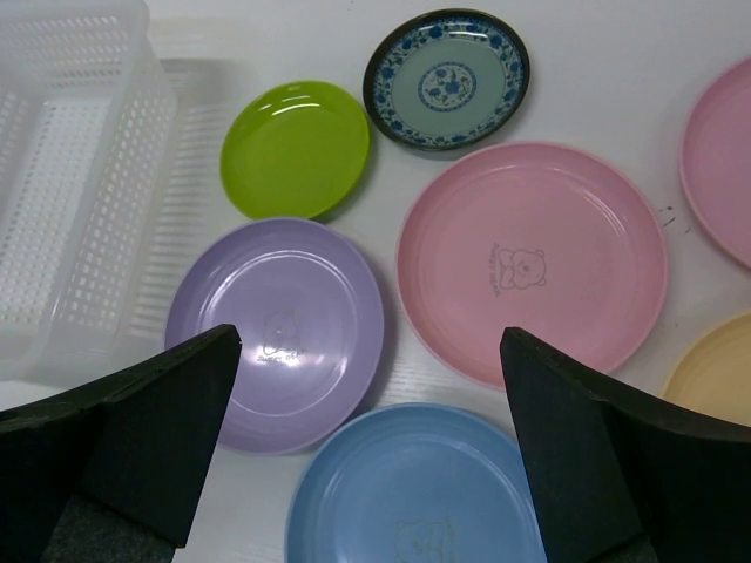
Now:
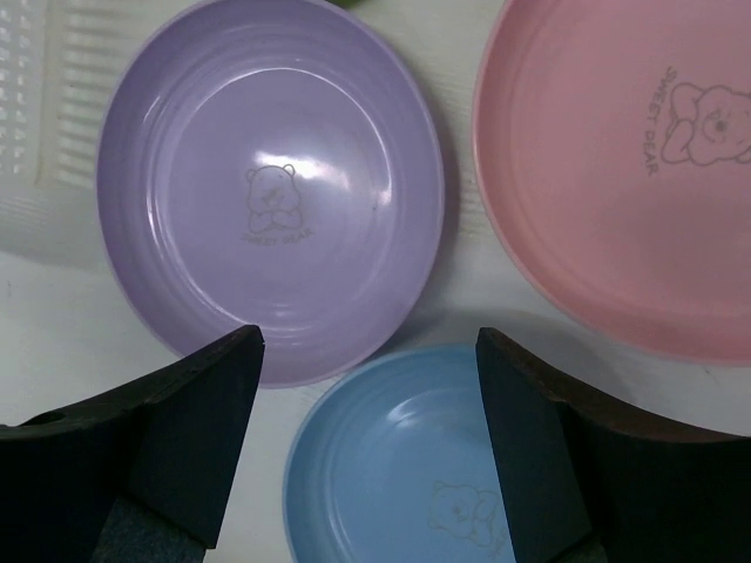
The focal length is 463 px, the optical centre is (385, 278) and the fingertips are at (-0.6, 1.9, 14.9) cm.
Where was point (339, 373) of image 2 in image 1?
[323, 435]
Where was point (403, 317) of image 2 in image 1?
[363, 390]
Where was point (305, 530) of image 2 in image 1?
out of view
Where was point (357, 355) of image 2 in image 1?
[334, 423]
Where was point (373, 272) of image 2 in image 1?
[344, 367]
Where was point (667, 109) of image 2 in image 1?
[498, 262]
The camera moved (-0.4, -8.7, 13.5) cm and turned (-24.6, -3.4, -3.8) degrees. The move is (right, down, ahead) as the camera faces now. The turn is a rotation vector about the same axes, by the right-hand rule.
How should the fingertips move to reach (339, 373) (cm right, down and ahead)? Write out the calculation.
Match in image 1: (323, 435)
Lens distortion: small
With the camera's turn undone = (323, 435) rotated by (24.6, 3.4, 3.8) degrees = (350, 227)
Disparity in y = 227 − 373 = -146 px
Pixels from centre = 227 − 278 = -51 px
Depth = (focal length × move down − pixels from centre × move ahead) / disparity = (463 × (-8.7) − (-51) × 13.5) / (-146) = (-4028.1 − (-688.5)) / (-146) = -3339.6 / (-146) = 22.9 cm
Right of the camera = (x − centre x) × depth / focal length = (339 − 385) × 22.9 / 463 = -2.3 cm
Down from the camera = (y − centre y) × depth / focal length = (373 − 278) × 22.9 / 463 = 4.7 cm
Offset = (right, down, depth) − fingertips = (-2.3, 4.7, 22.9) − (-0.6, 1.9, 14.9) = (-1.7, 2.8, 8.0) cm
Is that point where the fingertips would close? no
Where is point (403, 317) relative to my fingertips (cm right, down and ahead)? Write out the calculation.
Match in image 1: (363, 390)
Lens distortion: small
With the camera's turn undone = (363, 390) rotated by (24.6, 3.4, 3.8) degrees = (390, 187)
Disparity in y = 187 − 317 = -130 px
Pixels from centre = 187 − 278 = -91 px
Depth = (focal length × move down − pixels from centre × move ahead) / disparity = (463 × (-8.7) − (-91) × 13.5) / (-130) = (-4028.1 − (-1228.5)) / (-130) = -2799.6 / (-130) = 21.5 cm
Right of the camera = (x − centre x) × depth / focal length = (403 − 385) × 21.5 / 463 = 0.8 cm
Down from the camera = (y − centre y) × depth / focal length = (317 − 278) × 21.5 / 463 = 1.8 cm
Offset = (right, down, depth) − fingertips = (0.8, 1.8, 21.5) − (-0.6, 1.9, 14.9) = (1.4, -0.1, 6.6) cm
Is that point where the fingertips would close? no
